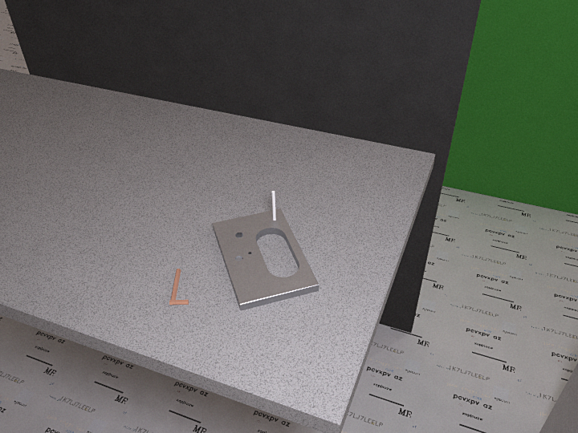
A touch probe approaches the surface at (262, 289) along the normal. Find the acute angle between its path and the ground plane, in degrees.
90°
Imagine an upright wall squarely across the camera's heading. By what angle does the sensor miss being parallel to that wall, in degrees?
40°
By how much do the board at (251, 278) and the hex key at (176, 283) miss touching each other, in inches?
2 inches
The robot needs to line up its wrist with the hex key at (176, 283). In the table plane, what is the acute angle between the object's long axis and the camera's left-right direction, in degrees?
89°
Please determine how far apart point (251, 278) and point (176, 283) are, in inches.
4 inches
